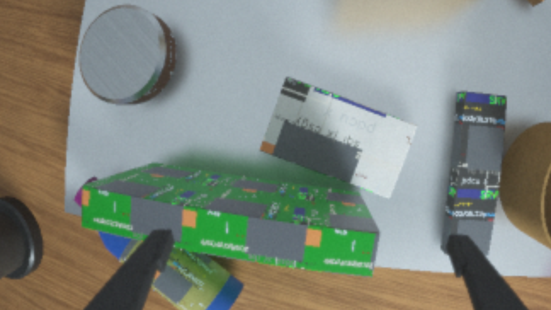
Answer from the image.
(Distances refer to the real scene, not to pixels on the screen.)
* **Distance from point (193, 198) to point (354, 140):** 14.1 centimetres
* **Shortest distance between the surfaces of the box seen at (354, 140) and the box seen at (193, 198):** 0.6 centimetres
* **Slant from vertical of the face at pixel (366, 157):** 90°
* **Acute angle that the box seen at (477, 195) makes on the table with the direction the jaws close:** 87°
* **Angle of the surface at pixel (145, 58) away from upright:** 90°
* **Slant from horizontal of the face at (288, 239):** 0°
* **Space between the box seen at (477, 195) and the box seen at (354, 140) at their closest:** 3.7 centimetres
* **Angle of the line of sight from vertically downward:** 8°
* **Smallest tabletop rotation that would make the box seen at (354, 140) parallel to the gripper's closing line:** 19°
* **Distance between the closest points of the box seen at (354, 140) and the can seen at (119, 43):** 9.6 centimetres
